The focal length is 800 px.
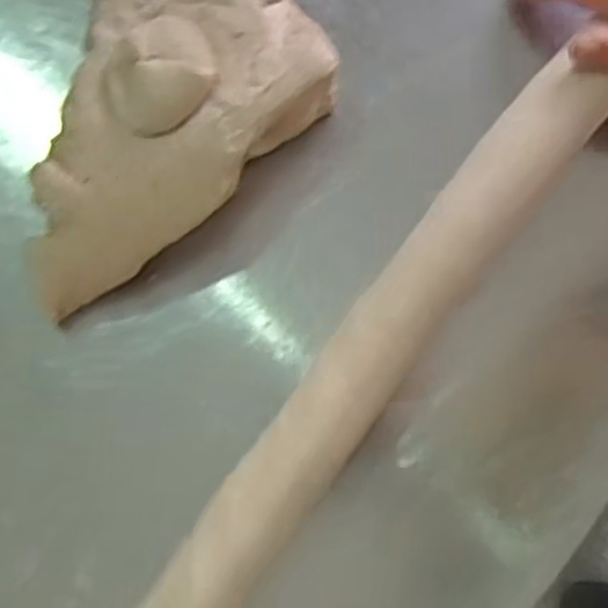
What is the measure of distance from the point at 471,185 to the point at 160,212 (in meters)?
0.182

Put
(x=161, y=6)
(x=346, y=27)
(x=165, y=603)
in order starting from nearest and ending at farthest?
(x=165, y=603) < (x=161, y=6) < (x=346, y=27)

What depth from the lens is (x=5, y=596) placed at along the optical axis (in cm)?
46.1

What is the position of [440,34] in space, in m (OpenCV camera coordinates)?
(0.094, -0.186, 0.540)

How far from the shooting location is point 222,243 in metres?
0.503

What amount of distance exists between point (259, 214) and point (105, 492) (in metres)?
0.192

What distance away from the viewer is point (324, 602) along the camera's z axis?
54.6 centimetres

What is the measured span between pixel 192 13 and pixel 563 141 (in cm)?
23.4

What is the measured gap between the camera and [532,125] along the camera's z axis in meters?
0.475

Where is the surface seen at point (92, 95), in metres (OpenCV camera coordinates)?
(-0.124, -0.122, 0.457)

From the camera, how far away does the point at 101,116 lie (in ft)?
1.481

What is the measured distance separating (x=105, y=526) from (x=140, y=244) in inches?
6.54

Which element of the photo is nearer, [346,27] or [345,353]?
[345,353]

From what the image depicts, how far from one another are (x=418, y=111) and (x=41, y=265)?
0.262 m

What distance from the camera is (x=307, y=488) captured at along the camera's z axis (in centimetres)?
44.5

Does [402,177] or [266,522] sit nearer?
[266,522]

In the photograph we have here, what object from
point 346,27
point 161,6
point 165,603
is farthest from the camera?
point 346,27

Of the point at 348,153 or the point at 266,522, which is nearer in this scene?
the point at 266,522

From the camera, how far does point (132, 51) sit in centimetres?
45.4

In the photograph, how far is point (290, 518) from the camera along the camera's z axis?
1.460 feet

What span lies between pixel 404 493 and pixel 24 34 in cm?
42.2

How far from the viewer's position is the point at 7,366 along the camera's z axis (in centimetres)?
48.6

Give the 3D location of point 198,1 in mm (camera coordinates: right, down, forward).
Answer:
(-64, -182, 469)
